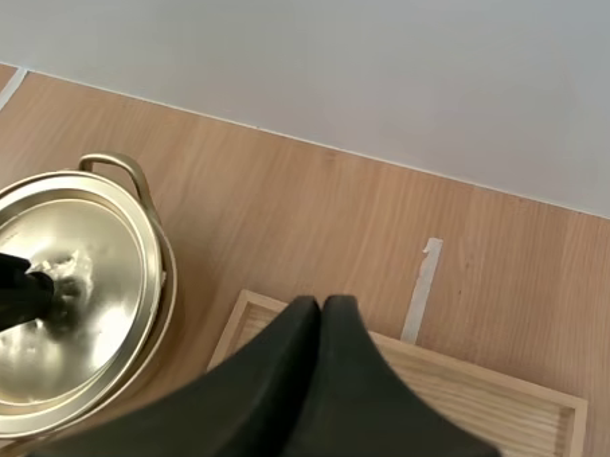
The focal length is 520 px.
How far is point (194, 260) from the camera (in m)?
0.43
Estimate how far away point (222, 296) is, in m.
0.42
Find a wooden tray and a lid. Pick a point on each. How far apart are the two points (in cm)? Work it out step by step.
Wooden tray: pixel (532, 421), depth ≈ 36.1 cm
Lid: pixel (36, 374), depth ≈ 32.7 cm
Gap across the image ≈ 32.7 cm
Depth gap = 36.1 − 32.7 = 3.4 cm
Straight-line distance = √(gap across the image² + depth gap²) = √(32.7² + 3.4²) = 32.9 cm
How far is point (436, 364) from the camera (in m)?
0.37
